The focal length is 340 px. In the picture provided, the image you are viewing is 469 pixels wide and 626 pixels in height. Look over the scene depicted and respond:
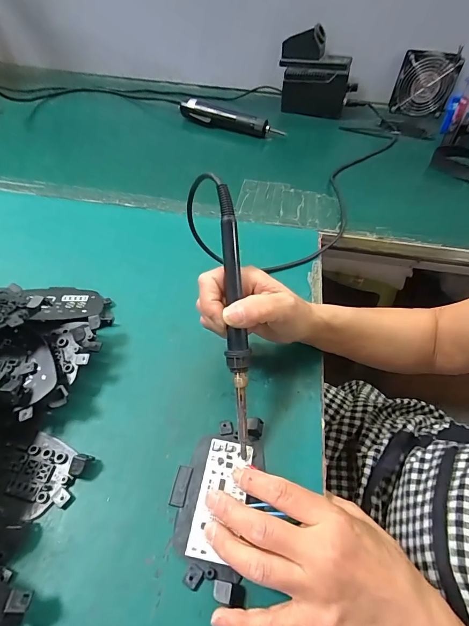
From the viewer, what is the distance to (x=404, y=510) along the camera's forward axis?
36.4 cm

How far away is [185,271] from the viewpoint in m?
0.53

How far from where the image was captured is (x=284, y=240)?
0.49 meters

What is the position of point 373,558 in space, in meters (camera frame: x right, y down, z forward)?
(0.089, 0.157, 0.215)

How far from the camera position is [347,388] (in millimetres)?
558

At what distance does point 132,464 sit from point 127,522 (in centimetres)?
4.1

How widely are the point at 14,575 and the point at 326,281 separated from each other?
83.1 centimetres

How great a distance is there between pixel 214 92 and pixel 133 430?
0.87 metres

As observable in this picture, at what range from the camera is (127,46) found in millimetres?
1129

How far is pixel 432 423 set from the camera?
0.47m

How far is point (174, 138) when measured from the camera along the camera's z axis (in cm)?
76.8

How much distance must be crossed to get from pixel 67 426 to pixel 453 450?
40.0 cm

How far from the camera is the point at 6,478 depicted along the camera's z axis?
261 millimetres

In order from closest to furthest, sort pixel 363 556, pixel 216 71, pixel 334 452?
pixel 363 556 → pixel 334 452 → pixel 216 71

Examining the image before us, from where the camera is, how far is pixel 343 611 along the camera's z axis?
0.20m

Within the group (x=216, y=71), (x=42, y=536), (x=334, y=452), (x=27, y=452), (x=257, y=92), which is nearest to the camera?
(x=42, y=536)

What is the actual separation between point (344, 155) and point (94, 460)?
795 mm

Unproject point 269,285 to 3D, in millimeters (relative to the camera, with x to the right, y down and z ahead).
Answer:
(29, -22, 273)

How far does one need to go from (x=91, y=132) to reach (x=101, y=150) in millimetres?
45

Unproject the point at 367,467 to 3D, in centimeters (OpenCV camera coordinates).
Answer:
(15.4, 17.8, 38.8)

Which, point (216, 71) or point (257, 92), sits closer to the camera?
point (257, 92)

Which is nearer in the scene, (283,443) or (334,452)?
(283,443)

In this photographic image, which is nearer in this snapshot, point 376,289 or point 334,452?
point 334,452
